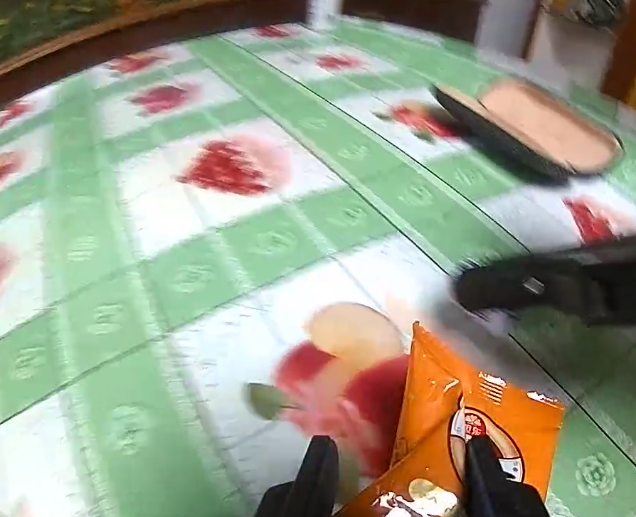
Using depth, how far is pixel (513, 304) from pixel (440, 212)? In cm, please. 12.9
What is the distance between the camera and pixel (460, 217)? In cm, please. 26.7
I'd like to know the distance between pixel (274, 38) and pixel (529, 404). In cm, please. 63.1
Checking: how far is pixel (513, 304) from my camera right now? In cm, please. 15.0
